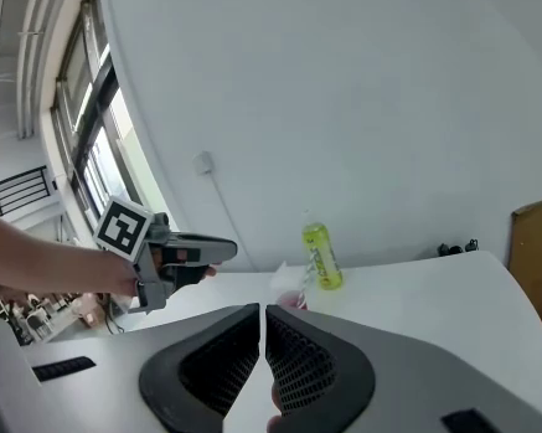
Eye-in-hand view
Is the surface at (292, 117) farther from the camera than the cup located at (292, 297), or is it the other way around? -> The surface at (292, 117)
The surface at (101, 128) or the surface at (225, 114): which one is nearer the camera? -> The surface at (225, 114)
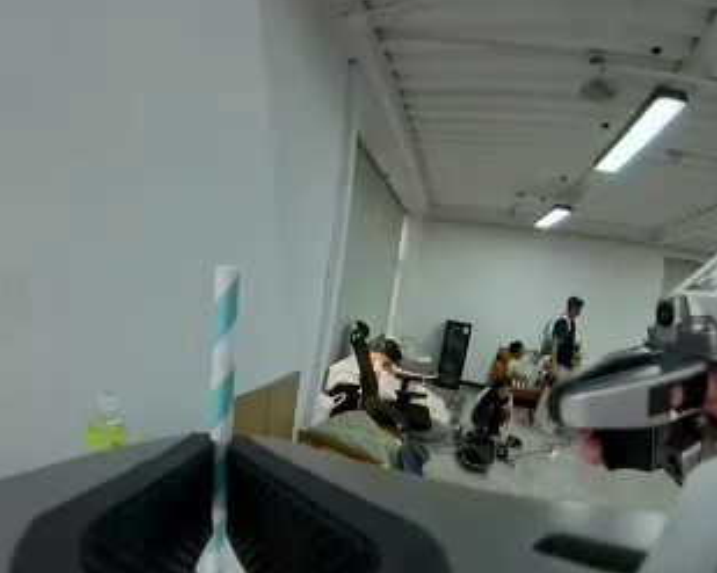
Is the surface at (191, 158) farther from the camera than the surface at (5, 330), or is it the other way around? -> The surface at (191, 158)
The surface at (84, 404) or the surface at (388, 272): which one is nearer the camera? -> The surface at (84, 404)
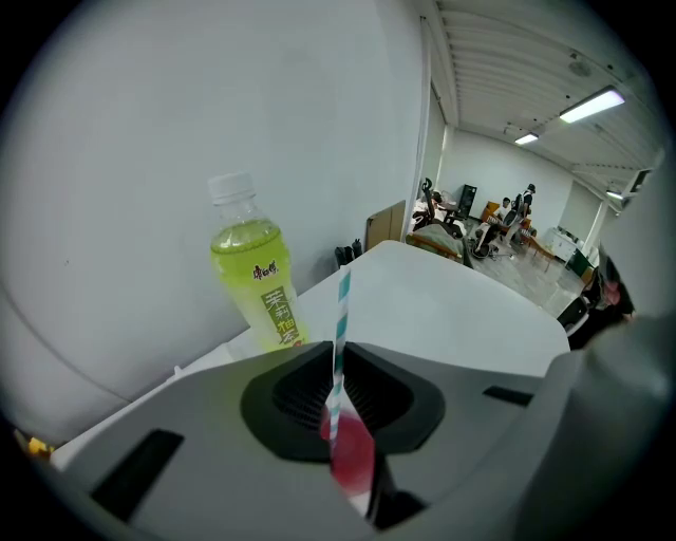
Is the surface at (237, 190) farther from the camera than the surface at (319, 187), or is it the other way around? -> The surface at (319, 187)
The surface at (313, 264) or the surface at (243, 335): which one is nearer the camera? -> The surface at (243, 335)
